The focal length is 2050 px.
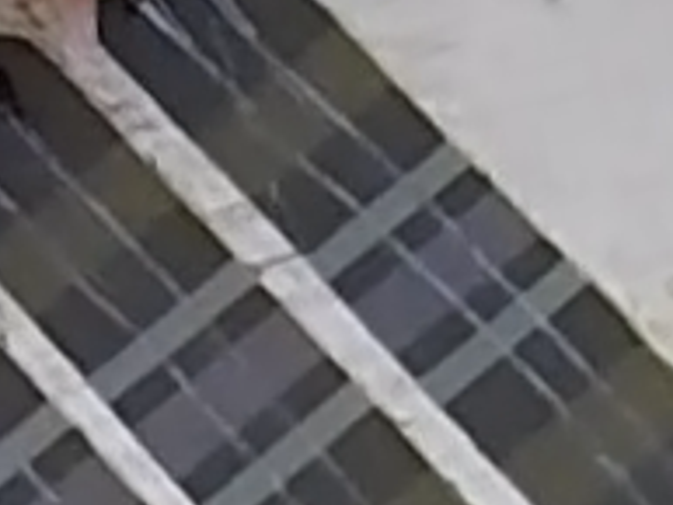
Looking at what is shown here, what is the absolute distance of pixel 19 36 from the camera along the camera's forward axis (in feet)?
1.12

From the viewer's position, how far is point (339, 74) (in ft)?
1.12

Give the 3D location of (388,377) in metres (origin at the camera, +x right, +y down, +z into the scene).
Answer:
(0.008, 0.020, 0.321)

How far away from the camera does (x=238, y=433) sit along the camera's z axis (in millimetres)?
317

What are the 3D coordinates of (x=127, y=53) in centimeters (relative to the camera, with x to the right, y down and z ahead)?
(-3.5, -3.3, 34.2)

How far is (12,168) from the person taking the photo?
0.33m

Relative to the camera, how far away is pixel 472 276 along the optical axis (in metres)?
0.33

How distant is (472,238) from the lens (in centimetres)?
33.1

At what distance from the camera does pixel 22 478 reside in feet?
1.02

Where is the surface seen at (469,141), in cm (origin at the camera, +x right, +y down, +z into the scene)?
(2.2, -1.8, 33.7)

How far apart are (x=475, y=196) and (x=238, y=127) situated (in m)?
0.04

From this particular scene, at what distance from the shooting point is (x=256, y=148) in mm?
335

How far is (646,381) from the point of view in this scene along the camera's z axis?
0.32 meters
